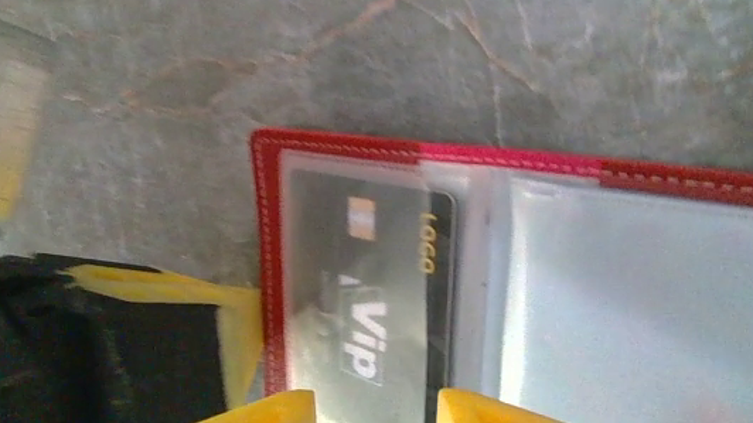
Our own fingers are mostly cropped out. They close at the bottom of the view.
sideways and up-down gripper shift to the flat red folding wallet at (385, 149) = Right by 0.2 cm, then up by 2.3 cm.
the flat red folding wallet at (385, 149) z-depth = 14.2 cm.
the dark plastic card at (377, 310) depth along approach from the jaw tips = 5.4 cm.
